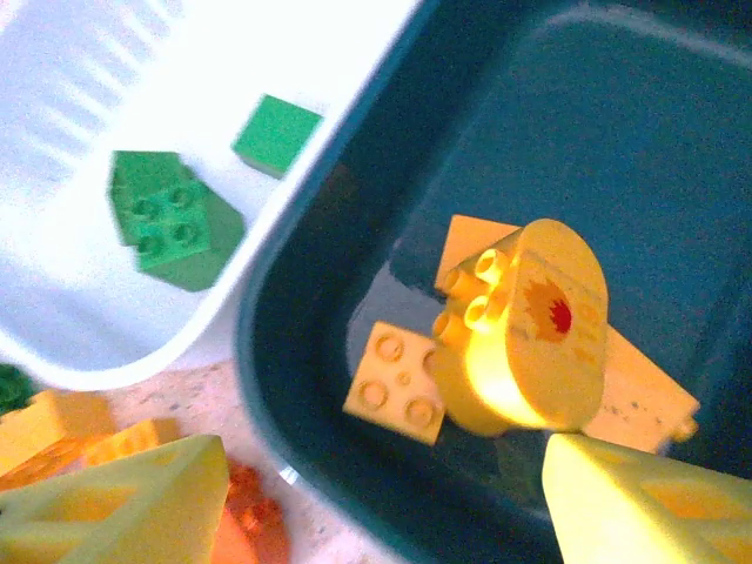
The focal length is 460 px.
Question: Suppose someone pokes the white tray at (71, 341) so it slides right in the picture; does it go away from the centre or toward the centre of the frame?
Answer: Toward the centre

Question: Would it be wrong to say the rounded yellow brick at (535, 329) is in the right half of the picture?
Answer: No

